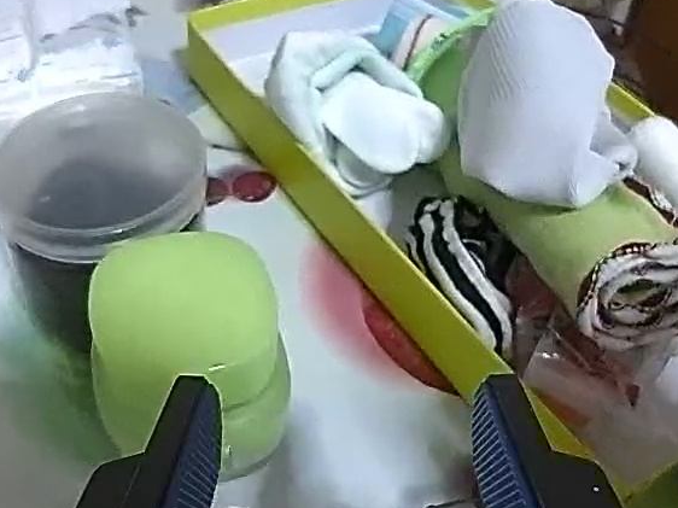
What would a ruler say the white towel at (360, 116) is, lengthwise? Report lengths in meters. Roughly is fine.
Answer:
0.06 m
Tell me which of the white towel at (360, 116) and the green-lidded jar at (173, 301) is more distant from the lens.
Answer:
the white towel
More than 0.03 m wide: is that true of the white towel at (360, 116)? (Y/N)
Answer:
Y
